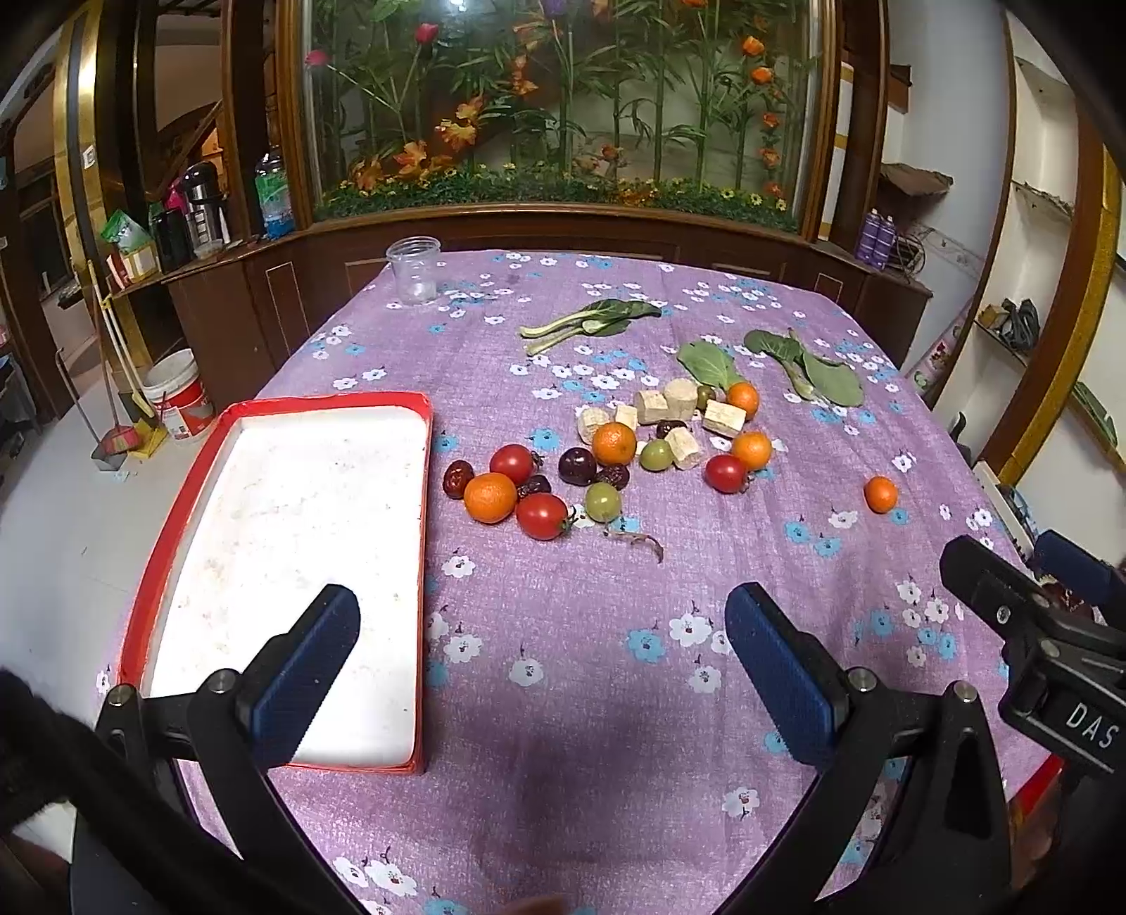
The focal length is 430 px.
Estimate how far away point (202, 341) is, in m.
1.277
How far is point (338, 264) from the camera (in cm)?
129.7
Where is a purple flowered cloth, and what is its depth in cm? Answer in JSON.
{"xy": [607, 761], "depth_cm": 18.5}
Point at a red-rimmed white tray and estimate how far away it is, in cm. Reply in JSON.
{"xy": [302, 493], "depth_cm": 30.5}
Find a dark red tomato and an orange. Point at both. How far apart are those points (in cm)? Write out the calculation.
Dark red tomato: at (541, 512), depth ≈ 28.0 cm
Orange: at (490, 493), depth ≈ 28.6 cm
Difference in the image plane ≈ 3.6 cm
Depth difference = 28.6 - 28.0 = 0.6 cm
Straight-line distance = sqrt(difference in the image plane^2 + depth difference^2) = sqrt(3.6^2 + 0.6^2) = 3.6 cm
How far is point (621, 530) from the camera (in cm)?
29.8
